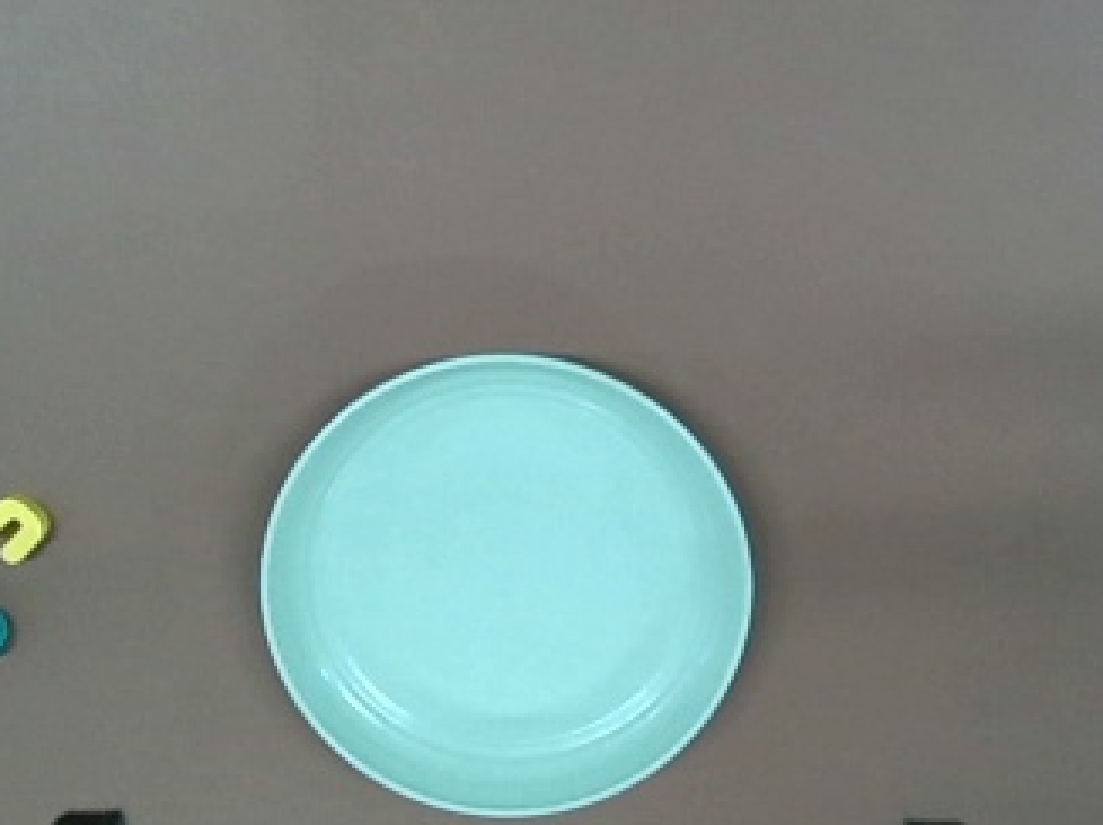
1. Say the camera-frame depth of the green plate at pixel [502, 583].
21.7 in.
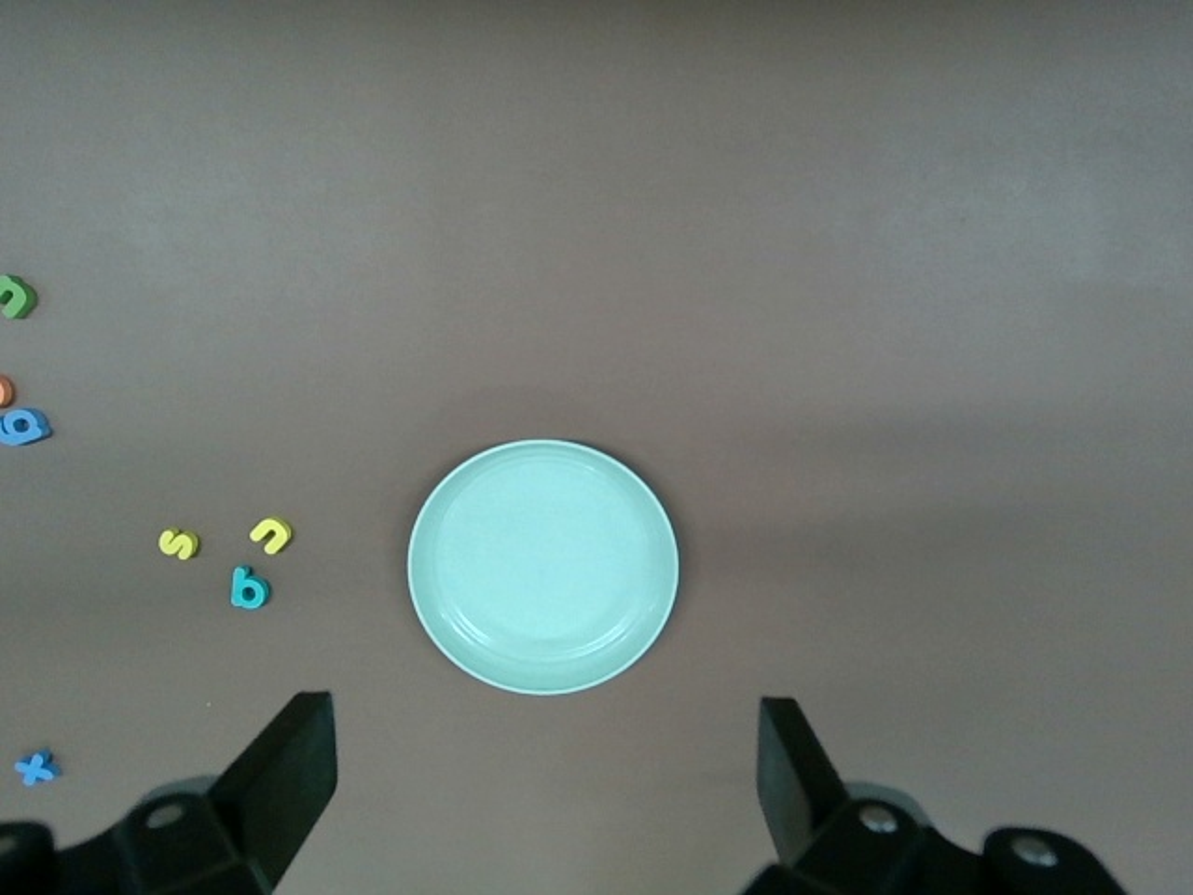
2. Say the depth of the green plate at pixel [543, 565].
21.7 in.
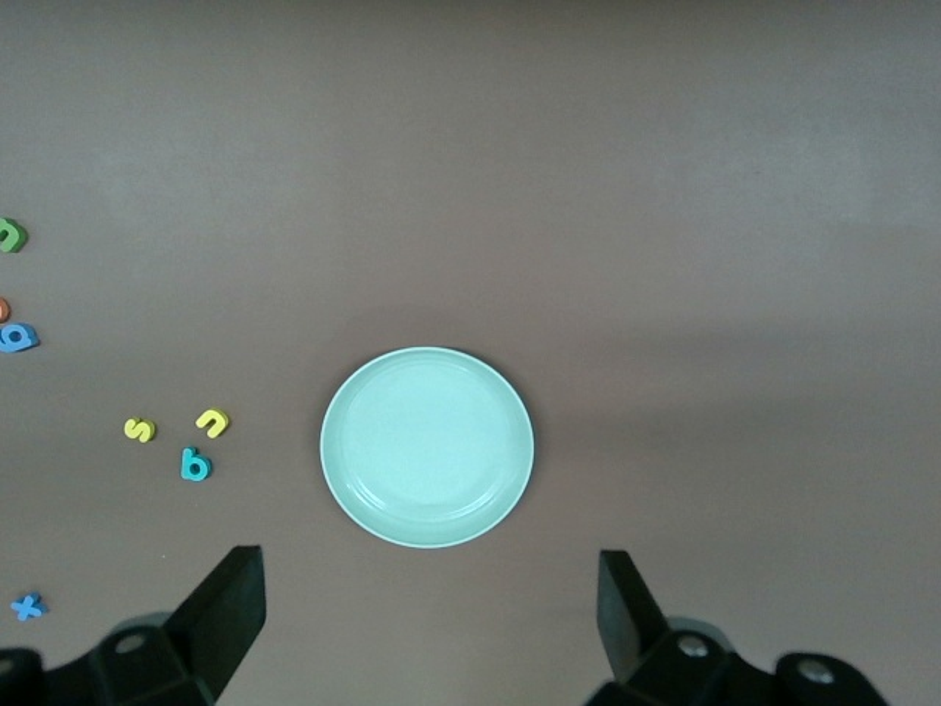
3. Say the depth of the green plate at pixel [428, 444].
21.7 in.
